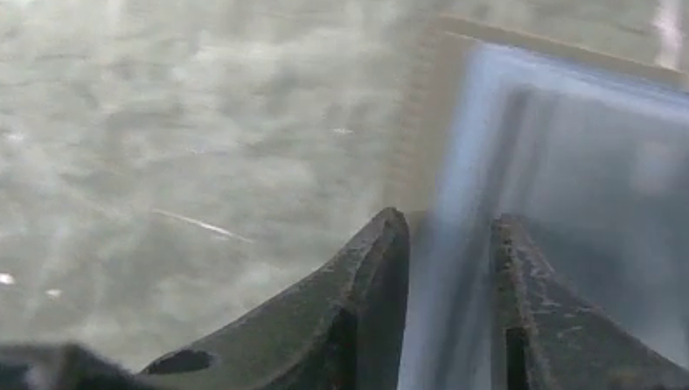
- Measure how much further back point (33, 72) is relative to point (319, 373). Use inches.
- 3.6 inches.
- How far off is point (444, 61) from whoever took this picture (inches)?
- 6.3 inches.
- What depth does the camera see point (327, 49) at (inches)?
- 6.3 inches.
- Q: distance between point (444, 61) and point (33, 72) (inches)?
- 3.4 inches.
- Length of the straight line joining point (319, 373) and point (107, 112) (inches)?
- 4.3 inches.
- Next, the distance between point (420, 373) and point (82, 268). Use inches.
- 3.1 inches.
